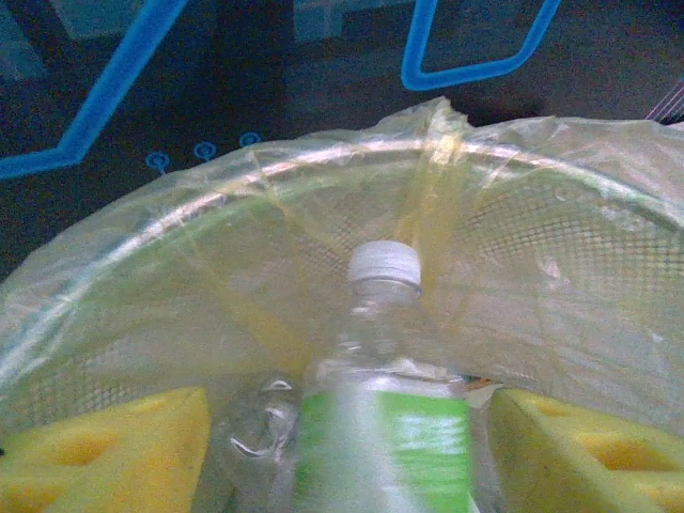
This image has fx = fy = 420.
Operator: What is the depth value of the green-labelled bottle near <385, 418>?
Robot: about 10.9 cm
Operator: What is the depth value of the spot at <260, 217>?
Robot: about 14.0 cm
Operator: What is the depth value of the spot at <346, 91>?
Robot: about 33.3 cm
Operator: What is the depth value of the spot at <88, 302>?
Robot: about 11.5 cm
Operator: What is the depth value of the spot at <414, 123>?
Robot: about 14.5 cm
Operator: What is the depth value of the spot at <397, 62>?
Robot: about 32.5 cm
